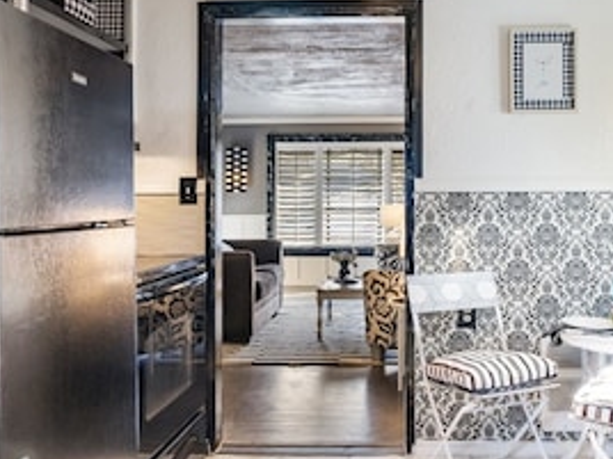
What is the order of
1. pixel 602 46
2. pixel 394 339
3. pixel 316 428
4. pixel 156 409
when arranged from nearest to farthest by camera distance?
1. pixel 156 409
2. pixel 602 46
3. pixel 316 428
4. pixel 394 339

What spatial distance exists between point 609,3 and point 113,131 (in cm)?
243

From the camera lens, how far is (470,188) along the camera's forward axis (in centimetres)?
347

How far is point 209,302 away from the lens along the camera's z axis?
3694mm

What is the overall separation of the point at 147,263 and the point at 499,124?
1.72 meters

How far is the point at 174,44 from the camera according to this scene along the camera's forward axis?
3.71 meters

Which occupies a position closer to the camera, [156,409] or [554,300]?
[156,409]

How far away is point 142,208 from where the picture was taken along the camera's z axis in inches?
149

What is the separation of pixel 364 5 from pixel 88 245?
2055 mm

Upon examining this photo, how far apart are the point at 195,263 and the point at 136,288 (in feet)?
3.16

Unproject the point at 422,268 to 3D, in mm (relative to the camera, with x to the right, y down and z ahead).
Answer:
(562, 184, 3529)

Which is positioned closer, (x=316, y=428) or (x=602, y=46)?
(x=602, y=46)

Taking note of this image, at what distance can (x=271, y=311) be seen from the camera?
292 inches

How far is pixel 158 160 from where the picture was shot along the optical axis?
3.76 meters

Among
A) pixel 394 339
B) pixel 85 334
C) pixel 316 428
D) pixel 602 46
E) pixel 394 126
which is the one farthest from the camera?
pixel 394 126

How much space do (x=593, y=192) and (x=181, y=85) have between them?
206 cm

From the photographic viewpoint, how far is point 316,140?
9523 mm

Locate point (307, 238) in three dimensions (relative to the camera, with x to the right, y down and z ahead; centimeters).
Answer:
(5, 11, 962)

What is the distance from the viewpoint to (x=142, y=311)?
265 cm

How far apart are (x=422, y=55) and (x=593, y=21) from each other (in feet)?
2.74

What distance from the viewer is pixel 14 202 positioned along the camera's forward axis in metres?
1.69

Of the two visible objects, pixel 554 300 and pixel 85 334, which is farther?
pixel 554 300

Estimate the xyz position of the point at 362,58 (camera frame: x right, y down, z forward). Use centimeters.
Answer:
(46, -136, 581)
